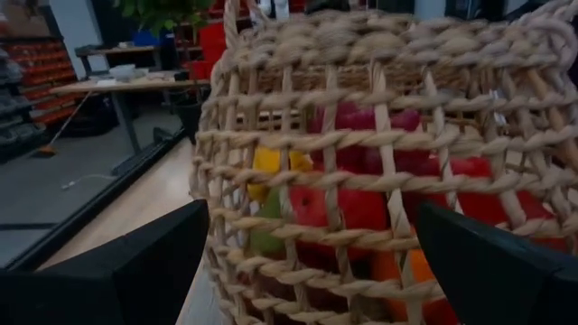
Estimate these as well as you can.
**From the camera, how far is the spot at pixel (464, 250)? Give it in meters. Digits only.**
0.082

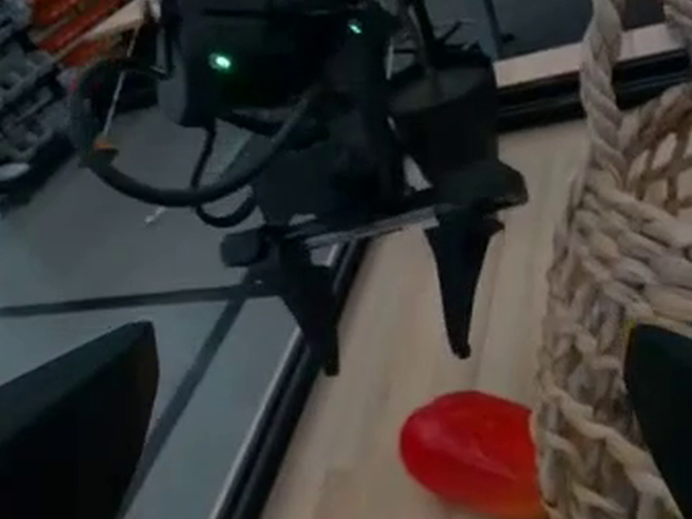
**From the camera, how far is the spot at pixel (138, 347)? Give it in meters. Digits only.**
0.096

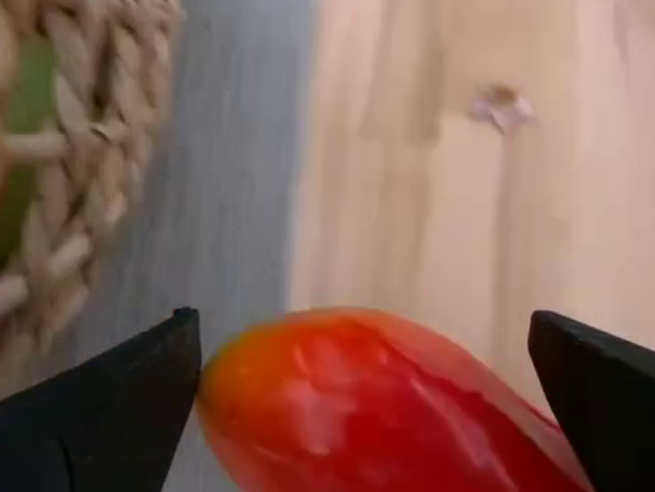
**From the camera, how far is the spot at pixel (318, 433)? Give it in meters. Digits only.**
0.090

